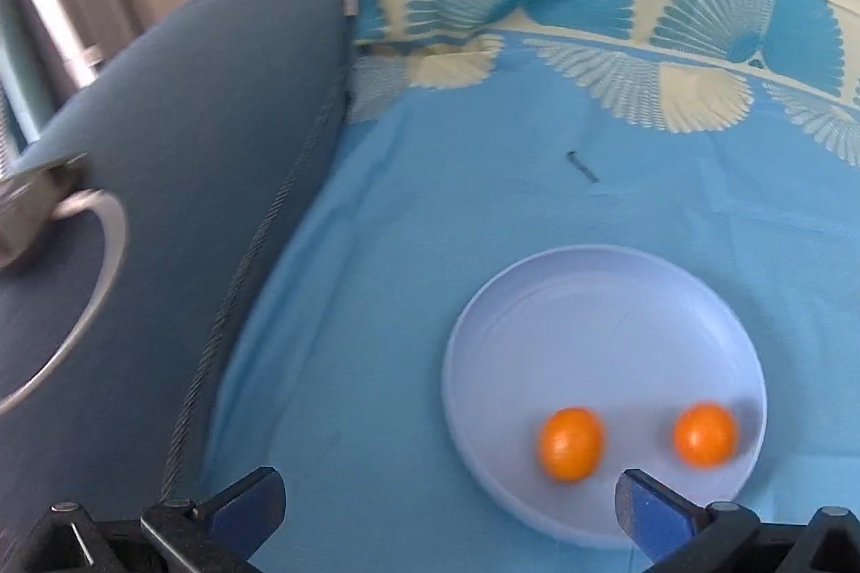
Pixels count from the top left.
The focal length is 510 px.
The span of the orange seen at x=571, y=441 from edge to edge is 3.7 cm.
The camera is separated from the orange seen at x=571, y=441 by 25.7 cm.
